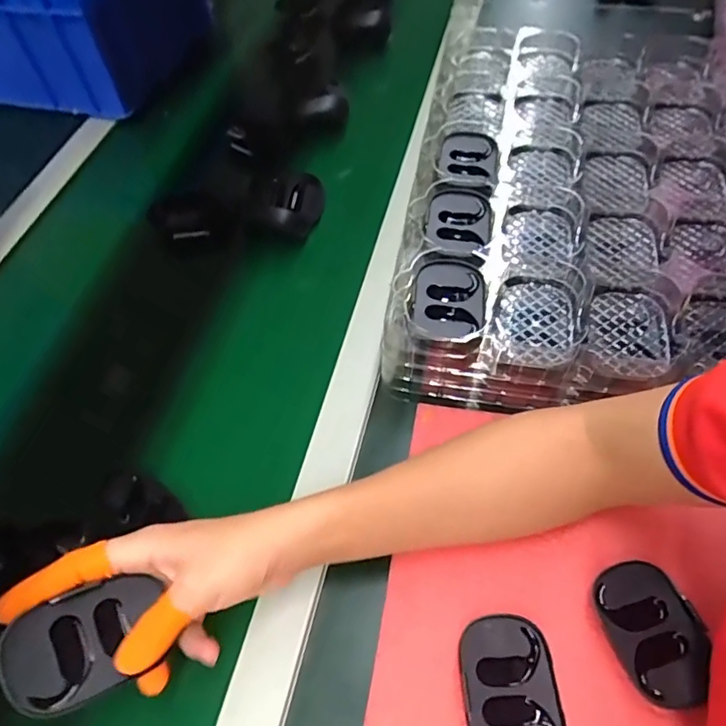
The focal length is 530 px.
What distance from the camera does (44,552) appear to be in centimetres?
37.9

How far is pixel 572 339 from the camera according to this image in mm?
428

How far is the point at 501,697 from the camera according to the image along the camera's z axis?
297mm

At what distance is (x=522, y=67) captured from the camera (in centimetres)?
68.9

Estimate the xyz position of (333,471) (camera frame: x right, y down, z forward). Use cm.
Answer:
(-2.9, 11.5, 53.2)

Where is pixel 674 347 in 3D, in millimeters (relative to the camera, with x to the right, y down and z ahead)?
(243, -8, 415)

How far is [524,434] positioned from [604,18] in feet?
3.192

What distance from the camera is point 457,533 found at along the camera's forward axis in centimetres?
34.5

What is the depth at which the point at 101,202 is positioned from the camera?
0.778 metres

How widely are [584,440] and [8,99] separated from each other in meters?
0.918

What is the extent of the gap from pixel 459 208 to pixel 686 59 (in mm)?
401

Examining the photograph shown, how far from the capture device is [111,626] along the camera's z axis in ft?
0.967

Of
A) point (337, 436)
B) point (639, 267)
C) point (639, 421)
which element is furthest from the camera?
point (337, 436)

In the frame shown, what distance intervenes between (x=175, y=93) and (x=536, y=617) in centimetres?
84.5

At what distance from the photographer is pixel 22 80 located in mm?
795

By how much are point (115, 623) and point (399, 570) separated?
18.2 centimetres

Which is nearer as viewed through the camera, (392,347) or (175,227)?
(392,347)

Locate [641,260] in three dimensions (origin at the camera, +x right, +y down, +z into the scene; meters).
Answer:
(0.247, -0.085, 0.483)

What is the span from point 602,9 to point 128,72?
781mm

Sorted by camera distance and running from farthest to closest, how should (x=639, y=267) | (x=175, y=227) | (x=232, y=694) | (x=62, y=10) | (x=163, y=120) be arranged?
(x=163, y=120) > (x=62, y=10) > (x=175, y=227) > (x=639, y=267) > (x=232, y=694)

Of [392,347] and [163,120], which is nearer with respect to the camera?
[392,347]

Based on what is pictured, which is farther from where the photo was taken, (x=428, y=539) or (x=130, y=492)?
(x=130, y=492)

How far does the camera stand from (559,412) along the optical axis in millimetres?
351
